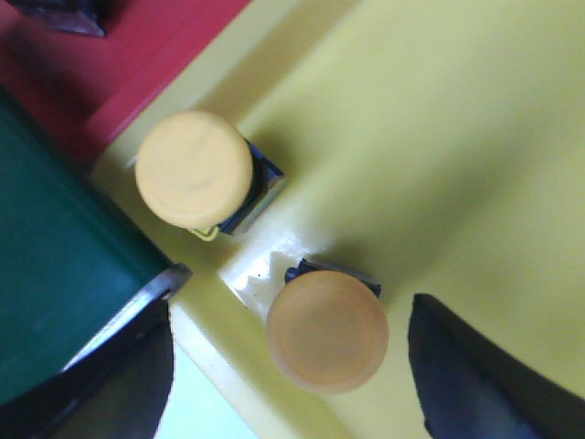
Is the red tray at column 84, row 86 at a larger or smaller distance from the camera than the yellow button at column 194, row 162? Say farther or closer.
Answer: Farther
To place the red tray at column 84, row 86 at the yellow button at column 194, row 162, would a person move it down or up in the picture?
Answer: Down
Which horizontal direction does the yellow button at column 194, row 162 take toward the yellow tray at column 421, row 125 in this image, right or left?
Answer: Right
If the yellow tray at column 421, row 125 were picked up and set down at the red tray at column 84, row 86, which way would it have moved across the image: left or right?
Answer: Left
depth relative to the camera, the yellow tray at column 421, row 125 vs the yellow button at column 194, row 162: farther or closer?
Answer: Farther
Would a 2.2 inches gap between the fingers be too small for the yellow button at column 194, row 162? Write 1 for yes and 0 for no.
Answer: 0
